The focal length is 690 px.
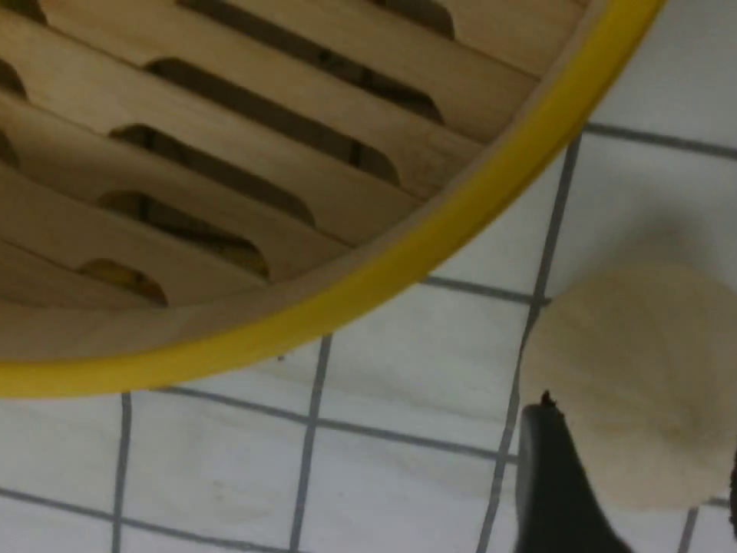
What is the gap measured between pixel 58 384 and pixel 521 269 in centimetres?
9.9

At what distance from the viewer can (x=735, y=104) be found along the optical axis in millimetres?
145

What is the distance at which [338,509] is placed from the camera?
185mm

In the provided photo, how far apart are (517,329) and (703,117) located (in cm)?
6.0

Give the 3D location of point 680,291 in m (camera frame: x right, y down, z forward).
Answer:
(0.065, 0.003, 0.145)

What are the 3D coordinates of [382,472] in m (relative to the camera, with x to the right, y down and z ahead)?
(0.004, 0.051, 0.178)

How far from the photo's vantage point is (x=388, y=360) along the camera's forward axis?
171mm

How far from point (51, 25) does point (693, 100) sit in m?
0.129

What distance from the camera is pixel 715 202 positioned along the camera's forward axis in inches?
5.84

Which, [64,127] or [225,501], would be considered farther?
[225,501]

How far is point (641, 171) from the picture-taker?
0.494 feet

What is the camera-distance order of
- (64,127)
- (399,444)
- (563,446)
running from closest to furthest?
(563,446)
(64,127)
(399,444)

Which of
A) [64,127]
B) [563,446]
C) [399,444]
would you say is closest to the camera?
[563,446]

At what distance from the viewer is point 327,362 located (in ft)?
0.571

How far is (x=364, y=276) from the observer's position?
0.347 feet

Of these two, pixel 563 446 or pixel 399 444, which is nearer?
pixel 563 446

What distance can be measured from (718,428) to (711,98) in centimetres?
7.1

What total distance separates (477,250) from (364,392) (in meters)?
0.046

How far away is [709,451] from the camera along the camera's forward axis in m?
0.152

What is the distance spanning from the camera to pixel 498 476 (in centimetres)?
17.1

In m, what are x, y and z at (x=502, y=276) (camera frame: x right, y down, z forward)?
(0.031, 0.000, 0.161)

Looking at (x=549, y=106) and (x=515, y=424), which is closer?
(x=549, y=106)
